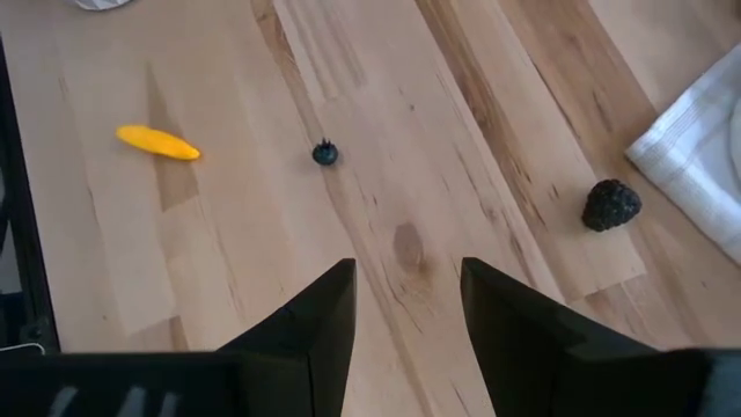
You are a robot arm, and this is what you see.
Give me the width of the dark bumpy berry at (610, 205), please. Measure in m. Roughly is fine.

Approximately 0.03 m.

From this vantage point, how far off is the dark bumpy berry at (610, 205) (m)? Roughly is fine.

It's 0.18 m away.

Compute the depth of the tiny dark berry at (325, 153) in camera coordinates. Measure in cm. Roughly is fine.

Depth: 22 cm.

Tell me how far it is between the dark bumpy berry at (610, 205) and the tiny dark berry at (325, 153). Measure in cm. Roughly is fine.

I get 15 cm.

